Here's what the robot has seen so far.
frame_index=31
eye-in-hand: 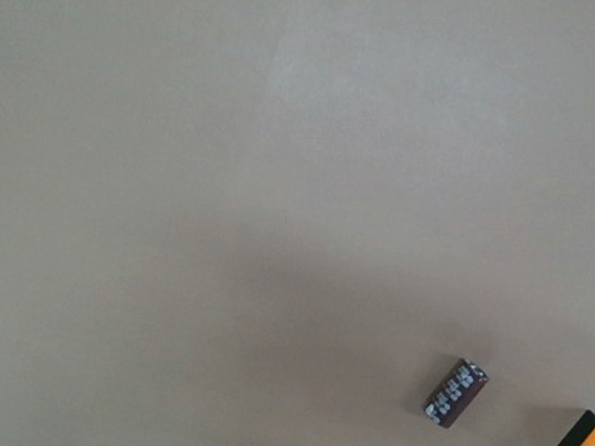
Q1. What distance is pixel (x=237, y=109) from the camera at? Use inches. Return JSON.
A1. {"value_in": 21.1}

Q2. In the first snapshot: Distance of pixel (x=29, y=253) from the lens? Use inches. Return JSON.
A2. {"value_in": 22.8}

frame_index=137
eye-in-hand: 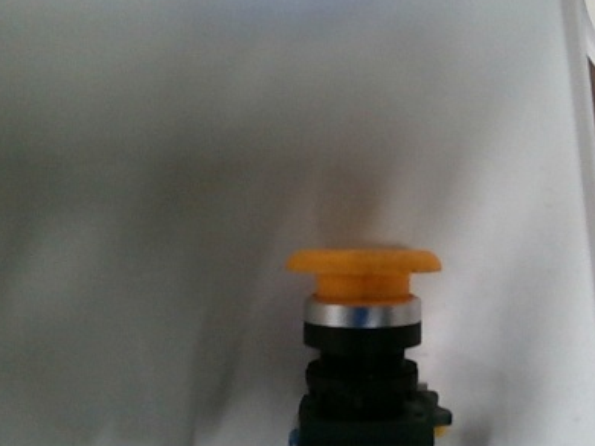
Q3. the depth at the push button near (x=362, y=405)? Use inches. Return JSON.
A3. {"value_in": 5.1}

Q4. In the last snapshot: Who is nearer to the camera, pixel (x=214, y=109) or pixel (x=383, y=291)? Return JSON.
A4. {"value": "pixel (x=383, y=291)"}

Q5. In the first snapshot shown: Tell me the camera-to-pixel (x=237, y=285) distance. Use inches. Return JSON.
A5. {"value_in": 21.8}

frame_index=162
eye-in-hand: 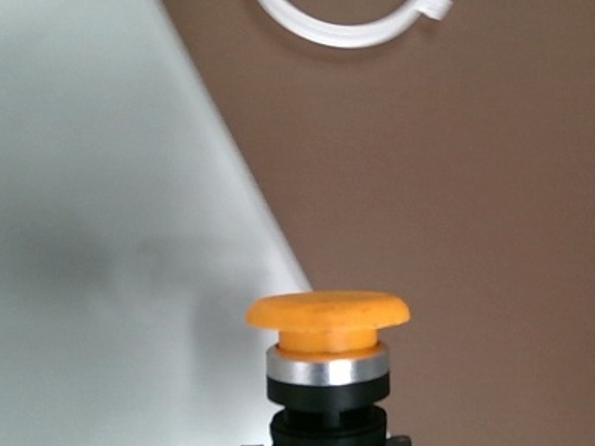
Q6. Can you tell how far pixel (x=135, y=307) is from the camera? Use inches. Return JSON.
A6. {"value_in": 10.5}

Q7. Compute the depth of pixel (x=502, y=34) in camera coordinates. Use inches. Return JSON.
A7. {"value_in": 20.2}

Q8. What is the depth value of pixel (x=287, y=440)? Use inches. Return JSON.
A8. {"value_in": 5.1}

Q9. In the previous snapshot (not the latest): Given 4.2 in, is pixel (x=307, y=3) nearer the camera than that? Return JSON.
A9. {"value": false}

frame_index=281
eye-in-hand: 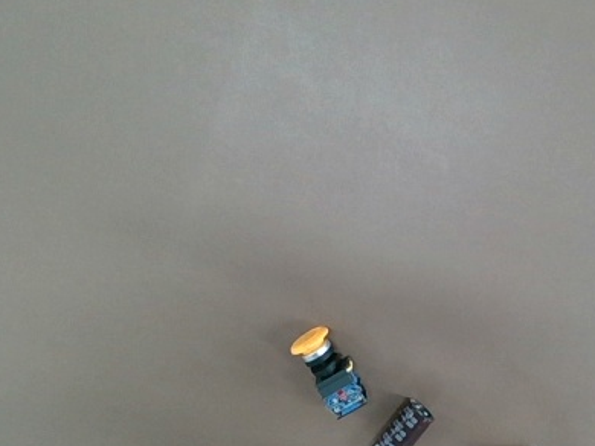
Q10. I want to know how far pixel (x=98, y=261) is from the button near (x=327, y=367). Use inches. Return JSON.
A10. {"value_in": 9.0}

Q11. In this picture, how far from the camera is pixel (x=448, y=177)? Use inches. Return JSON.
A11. {"value_in": 20.4}

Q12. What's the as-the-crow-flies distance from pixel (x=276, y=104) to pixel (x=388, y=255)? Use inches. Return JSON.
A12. {"value_in": 6.5}

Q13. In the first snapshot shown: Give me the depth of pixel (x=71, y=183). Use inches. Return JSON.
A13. {"value_in": 22.3}

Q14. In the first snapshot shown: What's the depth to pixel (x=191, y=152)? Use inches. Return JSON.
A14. {"value_in": 21.5}

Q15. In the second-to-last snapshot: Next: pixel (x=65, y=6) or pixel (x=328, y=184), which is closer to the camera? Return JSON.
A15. {"value": "pixel (x=65, y=6)"}

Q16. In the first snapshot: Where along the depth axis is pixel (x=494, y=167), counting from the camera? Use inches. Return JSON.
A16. {"value_in": 20.1}

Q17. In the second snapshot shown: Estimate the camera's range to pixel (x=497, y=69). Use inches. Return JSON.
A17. {"value_in": 6.4}

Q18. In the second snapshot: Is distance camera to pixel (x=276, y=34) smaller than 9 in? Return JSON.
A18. {"value": true}

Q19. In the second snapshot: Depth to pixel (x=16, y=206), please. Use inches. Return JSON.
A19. {"value_in": 6.5}

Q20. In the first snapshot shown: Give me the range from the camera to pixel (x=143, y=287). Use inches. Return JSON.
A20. {"value_in": 22.3}

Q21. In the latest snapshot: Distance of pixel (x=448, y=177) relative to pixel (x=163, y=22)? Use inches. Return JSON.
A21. {"value_in": 11.0}

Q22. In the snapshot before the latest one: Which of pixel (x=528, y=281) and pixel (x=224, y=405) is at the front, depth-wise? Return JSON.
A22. {"value": "pixel (x=224, y=405)"}

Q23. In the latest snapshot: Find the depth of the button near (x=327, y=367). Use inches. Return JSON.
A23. {"value_in": 20.4}

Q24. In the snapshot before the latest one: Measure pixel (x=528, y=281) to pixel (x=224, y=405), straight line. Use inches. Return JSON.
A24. {"value_in": 12.7}

